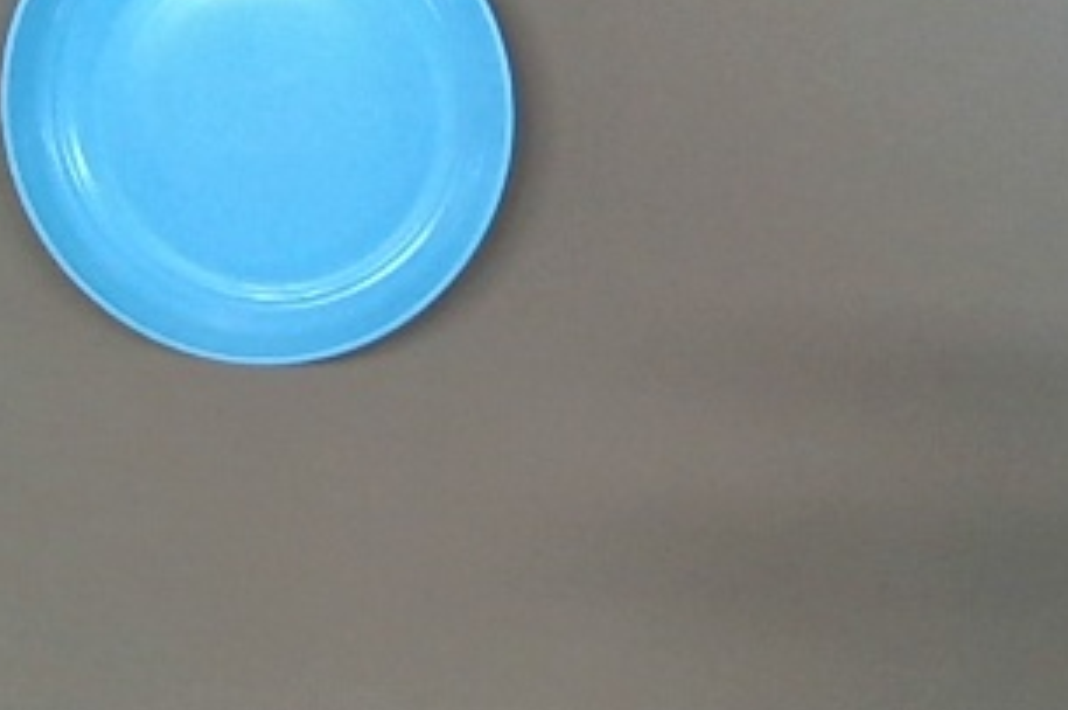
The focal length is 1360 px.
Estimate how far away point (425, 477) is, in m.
0.579
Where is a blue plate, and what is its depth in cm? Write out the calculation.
Pixel: (253, 61)
Edges: (1, 108), (512, 108)
Apparent span = 512 - 1 = 511 px
Actual span: about 20.1 cm
Depth = focal length * actual span / apparent span = 1360 * 20.1 / 511 = 53.5 cm
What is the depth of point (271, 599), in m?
0.592
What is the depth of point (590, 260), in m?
0.558
